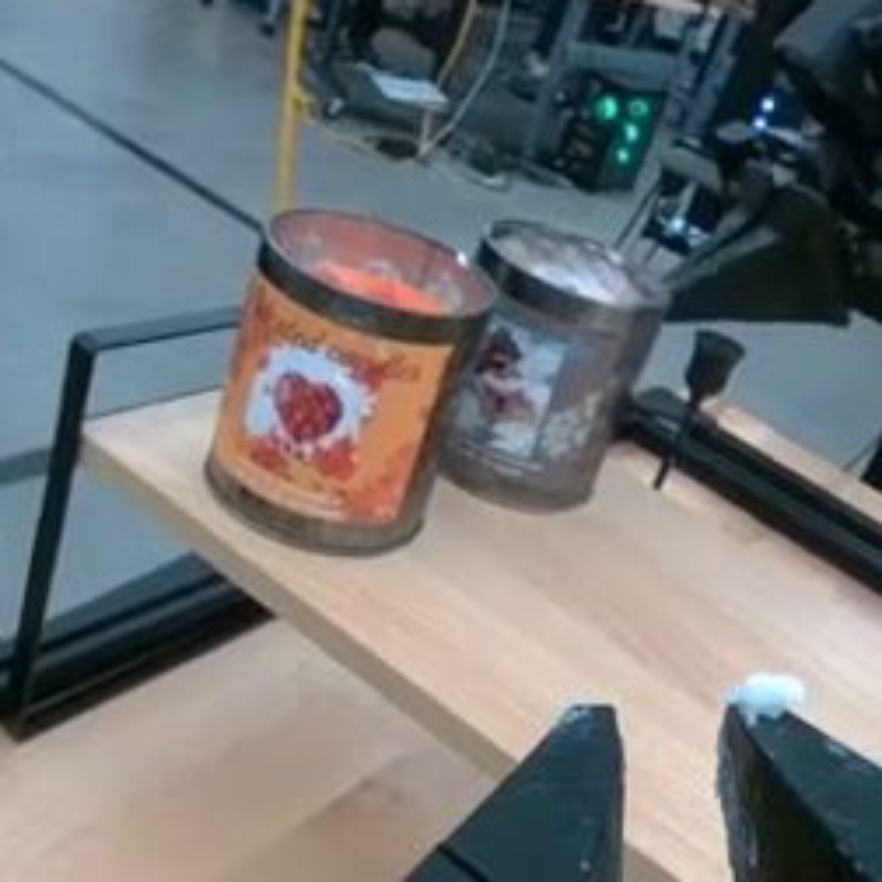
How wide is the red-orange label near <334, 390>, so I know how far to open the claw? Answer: Around 2.5in across.
